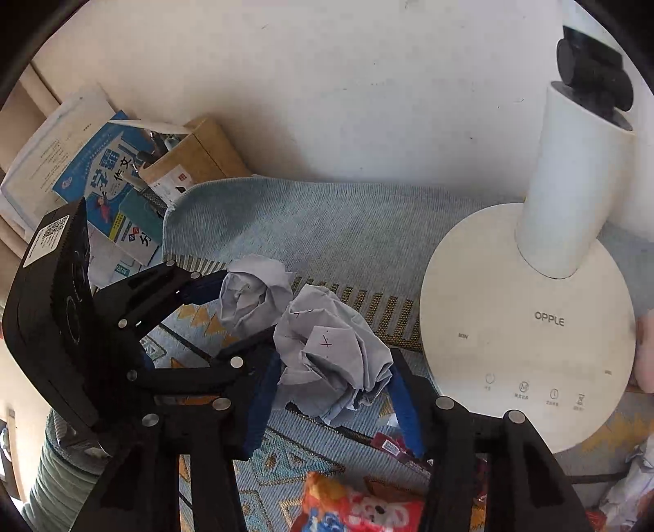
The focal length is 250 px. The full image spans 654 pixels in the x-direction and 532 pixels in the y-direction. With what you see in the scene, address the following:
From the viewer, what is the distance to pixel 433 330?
11.9 cm

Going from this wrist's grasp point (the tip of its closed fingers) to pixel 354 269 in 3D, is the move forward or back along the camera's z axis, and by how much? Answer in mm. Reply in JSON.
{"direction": "forward", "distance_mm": 44}

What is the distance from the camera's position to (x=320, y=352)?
9.7cm

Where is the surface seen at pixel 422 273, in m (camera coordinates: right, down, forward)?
(0.059, -0.011, 0.152)

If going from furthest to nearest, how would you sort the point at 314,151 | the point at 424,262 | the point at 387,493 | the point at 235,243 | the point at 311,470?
the point at 235,243 > the point at 314,151 > the point at 424,262 > the point at 311,470 > the point at 387,493

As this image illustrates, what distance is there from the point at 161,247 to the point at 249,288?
0.296m

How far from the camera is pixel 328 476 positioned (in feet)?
0.370

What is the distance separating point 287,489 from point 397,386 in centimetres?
9.8

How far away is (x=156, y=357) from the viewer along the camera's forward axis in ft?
0.684

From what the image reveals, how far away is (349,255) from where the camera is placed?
7.11 inches

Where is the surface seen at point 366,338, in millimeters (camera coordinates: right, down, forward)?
(16, 21, 106)

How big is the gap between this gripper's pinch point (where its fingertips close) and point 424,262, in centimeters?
8.6

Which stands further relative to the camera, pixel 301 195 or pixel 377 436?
pixel 301 195

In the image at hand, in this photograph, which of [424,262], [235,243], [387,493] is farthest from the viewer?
[235,243]

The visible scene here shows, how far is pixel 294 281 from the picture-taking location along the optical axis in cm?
18.7

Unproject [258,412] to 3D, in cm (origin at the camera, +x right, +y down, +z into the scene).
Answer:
(-2.5, 4.3, 7.9)

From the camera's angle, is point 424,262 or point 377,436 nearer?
point 377,436

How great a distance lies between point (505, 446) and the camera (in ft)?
0.167

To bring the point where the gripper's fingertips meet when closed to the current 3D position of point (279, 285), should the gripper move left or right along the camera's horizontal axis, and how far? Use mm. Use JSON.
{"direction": "left", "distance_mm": 27}

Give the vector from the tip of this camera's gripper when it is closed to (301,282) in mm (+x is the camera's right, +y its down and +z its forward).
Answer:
(-22, -43, 55)

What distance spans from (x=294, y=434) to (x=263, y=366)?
2.60 inches

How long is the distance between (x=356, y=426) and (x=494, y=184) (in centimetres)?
19.9

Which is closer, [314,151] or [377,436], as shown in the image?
[377,436]

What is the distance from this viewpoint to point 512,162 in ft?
0.431

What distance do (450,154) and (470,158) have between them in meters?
0.016

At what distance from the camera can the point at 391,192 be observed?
19.3cm

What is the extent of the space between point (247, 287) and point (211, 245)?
13.9cm
